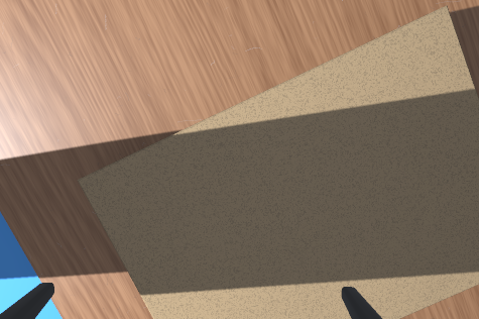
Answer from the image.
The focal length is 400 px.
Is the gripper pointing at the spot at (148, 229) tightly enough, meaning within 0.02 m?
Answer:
no
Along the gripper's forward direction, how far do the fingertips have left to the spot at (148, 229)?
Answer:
0.089 m
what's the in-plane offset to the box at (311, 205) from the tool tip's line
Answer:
right 0.057 m, then up 0.002 m
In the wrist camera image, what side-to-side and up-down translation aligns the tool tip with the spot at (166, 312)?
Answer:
left 0.027 m, then down 0.062 m
